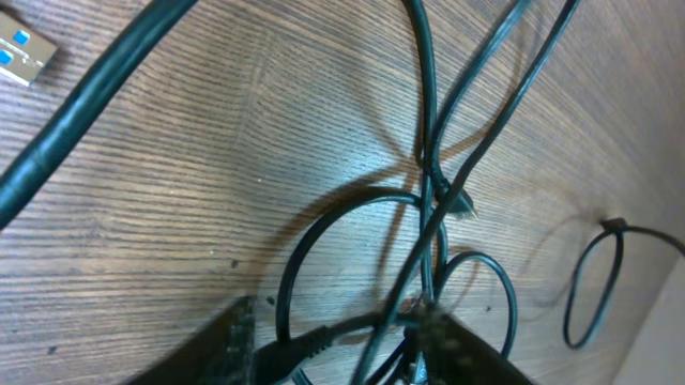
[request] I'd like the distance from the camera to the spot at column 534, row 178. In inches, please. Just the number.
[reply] 10.0
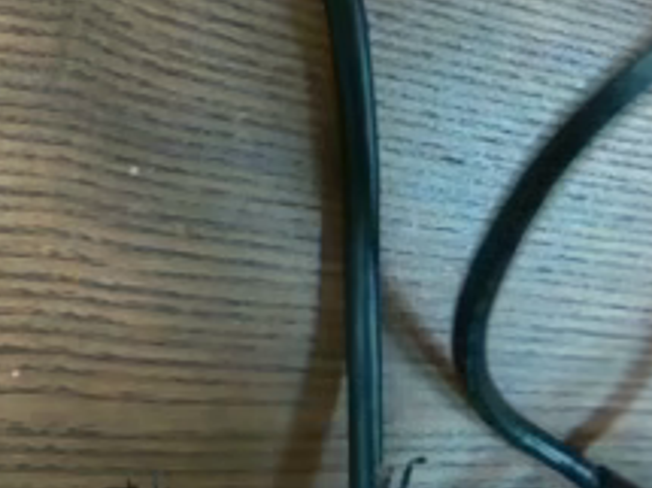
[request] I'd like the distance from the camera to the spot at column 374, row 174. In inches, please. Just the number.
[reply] 6.1
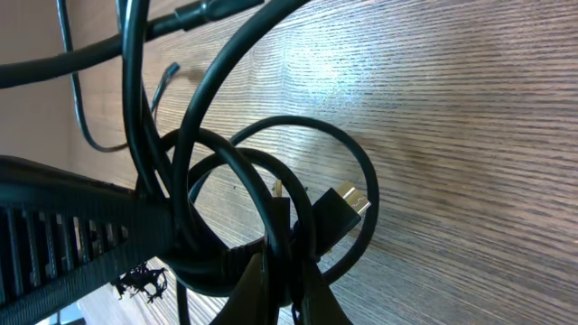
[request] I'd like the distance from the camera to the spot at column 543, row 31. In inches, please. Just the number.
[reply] 4.4
